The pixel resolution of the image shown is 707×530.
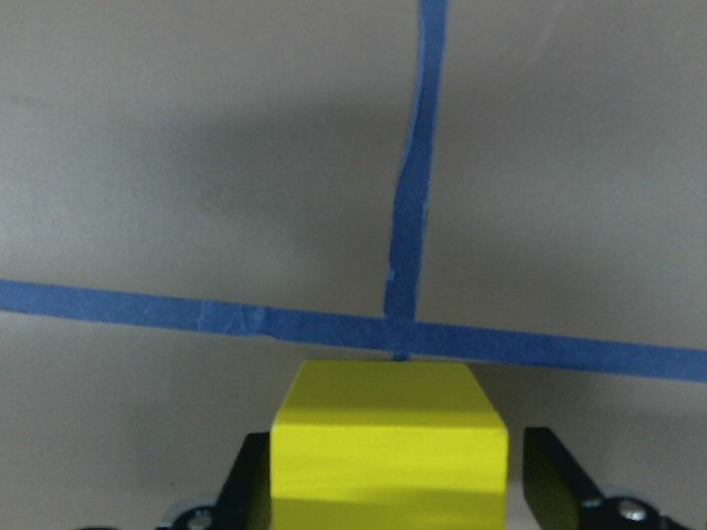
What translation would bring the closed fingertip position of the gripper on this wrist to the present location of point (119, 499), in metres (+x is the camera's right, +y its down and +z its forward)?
(-0.089, 0.018, 0.004)

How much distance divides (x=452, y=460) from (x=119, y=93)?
13.8 cm

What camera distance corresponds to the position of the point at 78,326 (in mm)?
160

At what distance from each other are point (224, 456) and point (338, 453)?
72 millimetres

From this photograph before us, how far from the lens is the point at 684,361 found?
0.512 ft

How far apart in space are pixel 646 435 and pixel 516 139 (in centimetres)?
10.0

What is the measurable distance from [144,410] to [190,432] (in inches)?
0.64

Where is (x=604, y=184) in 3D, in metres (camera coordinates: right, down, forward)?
(0.074, -0.024, 0.152)

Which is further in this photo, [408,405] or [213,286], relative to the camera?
[213,286]

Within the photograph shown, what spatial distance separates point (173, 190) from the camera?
0.156 metres

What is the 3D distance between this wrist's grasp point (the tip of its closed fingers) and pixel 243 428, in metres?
0.048

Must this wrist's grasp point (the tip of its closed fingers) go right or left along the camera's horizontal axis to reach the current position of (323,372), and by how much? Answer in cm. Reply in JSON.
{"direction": "left", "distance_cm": 2.2}

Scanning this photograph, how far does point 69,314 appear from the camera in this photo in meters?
0.160

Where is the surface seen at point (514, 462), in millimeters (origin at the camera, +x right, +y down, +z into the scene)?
(50, 61, 161)

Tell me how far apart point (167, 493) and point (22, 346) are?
0.214 ft

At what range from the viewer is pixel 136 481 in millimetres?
164

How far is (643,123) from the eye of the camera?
0.493 feet

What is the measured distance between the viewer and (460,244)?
0.508 ft

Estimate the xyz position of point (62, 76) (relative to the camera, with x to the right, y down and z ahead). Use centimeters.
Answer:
(-8.9, -5.7, 15.4)

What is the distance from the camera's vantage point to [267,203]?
15.6 cm

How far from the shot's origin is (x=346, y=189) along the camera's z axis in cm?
15.4

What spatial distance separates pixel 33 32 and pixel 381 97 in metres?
0.106

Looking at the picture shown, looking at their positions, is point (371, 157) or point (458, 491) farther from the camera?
point (371, 157)

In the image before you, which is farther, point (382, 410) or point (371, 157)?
point (371, 157)
